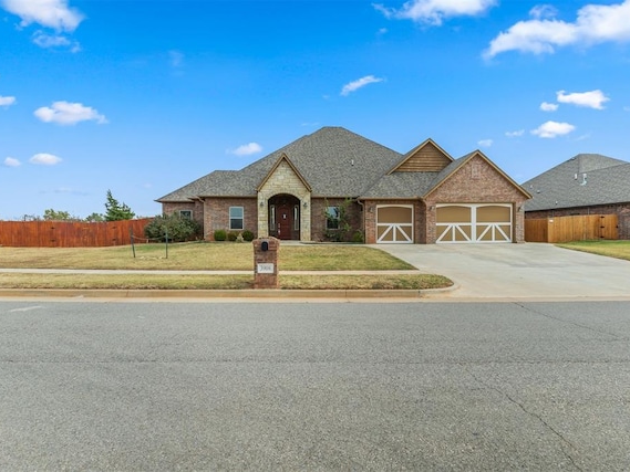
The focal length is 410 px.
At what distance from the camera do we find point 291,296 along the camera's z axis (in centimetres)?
970

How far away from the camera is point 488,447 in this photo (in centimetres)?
306

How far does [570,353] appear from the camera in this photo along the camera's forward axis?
5351mm

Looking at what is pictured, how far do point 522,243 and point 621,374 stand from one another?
2196 centimetres

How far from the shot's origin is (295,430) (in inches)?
128

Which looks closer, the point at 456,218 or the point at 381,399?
the point at 381,399

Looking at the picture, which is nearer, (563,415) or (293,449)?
(293,449)

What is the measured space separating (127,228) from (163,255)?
13448 millimetres

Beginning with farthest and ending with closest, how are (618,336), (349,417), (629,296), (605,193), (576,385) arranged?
(605,193) → (629,296) → (618,336) → (576,385) → (349,417)

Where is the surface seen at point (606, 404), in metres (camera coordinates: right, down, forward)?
(2.65, 1.53, 3.82)

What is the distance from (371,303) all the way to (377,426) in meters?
5.60

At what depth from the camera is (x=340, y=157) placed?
101ft

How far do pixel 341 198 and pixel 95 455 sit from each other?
24827mm

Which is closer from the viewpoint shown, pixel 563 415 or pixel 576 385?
pixel 563 415

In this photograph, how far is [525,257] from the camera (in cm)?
1793

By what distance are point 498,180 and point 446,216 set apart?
3.76m

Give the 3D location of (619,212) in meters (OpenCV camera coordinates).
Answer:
(20.70, -1.59, 28.56)

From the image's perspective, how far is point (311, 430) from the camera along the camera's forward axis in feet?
10.7

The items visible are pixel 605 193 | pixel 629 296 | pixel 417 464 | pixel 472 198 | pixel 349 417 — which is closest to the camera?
pixel 417 464

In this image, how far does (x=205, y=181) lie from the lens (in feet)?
93.9

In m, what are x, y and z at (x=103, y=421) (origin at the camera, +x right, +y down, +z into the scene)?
(-1.75, 1.54, 3.36)

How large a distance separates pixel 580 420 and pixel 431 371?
145 centimetres

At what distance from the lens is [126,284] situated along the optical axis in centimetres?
1028
